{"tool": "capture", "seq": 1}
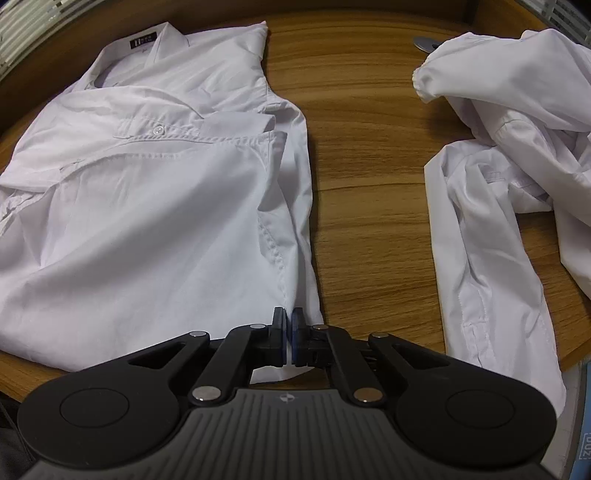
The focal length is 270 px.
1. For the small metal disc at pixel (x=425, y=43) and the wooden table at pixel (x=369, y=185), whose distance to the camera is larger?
small metal disc
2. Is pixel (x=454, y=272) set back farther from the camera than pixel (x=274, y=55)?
No
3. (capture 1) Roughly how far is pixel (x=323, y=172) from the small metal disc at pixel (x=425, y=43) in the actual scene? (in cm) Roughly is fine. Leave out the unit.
33
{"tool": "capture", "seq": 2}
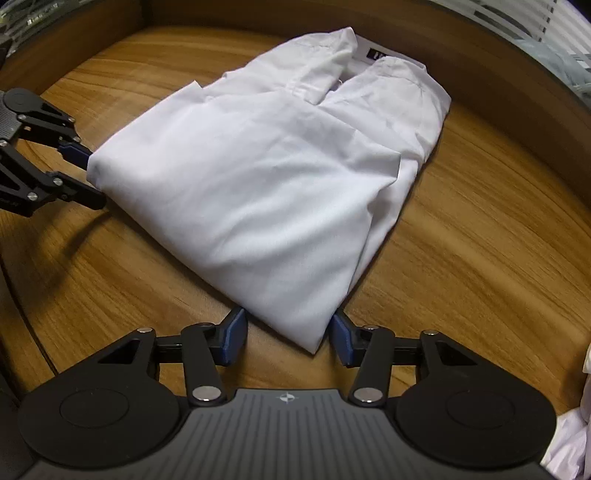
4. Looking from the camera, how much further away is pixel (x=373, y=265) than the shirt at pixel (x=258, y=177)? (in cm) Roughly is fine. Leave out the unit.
3
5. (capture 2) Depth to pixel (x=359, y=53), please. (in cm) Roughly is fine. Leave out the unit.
35
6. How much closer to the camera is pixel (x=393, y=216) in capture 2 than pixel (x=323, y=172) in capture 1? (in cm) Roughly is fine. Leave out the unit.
4
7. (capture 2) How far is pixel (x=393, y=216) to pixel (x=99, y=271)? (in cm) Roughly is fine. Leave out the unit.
24
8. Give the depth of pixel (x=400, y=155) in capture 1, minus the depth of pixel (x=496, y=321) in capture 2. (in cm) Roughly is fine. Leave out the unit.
6
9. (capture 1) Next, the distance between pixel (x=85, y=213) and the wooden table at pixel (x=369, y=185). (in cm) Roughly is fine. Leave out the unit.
28
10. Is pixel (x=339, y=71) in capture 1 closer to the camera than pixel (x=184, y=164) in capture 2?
No
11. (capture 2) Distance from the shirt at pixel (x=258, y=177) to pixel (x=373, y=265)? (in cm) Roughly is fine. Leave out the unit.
10
